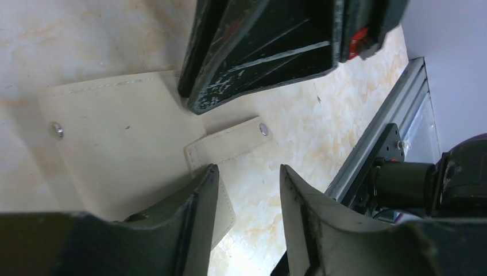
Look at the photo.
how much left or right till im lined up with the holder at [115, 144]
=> Left: 6.3 cm.
